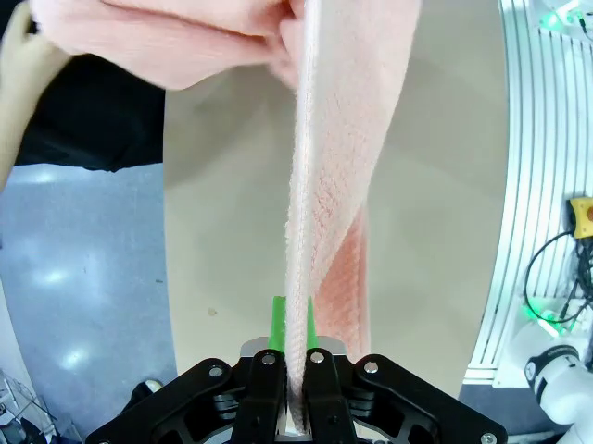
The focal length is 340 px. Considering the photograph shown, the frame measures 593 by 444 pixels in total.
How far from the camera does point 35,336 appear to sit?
2.242 metres

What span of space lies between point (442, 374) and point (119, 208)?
68.83 inches

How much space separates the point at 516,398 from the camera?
147.2 cm

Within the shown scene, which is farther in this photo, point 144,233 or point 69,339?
point 69,339

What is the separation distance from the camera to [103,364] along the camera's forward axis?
6.619ft

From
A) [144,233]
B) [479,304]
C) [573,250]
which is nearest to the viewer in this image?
[479,304]

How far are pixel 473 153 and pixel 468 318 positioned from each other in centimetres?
27.9

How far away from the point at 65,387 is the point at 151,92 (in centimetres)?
297.7

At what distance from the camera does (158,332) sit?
1.803m

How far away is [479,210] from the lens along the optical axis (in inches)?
18.90

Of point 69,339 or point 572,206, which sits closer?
point 572,206

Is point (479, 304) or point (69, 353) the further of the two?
point (69, 353)

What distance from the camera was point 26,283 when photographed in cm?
213.9

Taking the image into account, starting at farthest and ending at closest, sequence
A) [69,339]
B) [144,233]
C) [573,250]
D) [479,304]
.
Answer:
1. [69,339]
2. [144,233]
3. [573,250]
4. [479,304]

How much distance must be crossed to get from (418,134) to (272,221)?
27.6 cm

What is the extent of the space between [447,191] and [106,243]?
74.26 inches

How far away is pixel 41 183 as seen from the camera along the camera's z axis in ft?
6.149

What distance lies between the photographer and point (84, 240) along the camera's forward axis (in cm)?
183.1

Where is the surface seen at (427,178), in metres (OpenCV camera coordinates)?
(0.205, -0.077, 0.493)

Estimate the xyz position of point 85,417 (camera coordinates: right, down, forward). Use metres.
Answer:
(-1.895, 1.721, 2.268)

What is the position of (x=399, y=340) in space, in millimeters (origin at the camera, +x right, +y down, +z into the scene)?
(184, 200, 551)

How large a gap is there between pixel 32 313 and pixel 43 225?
2.950ft

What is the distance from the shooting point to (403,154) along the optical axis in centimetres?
49.5
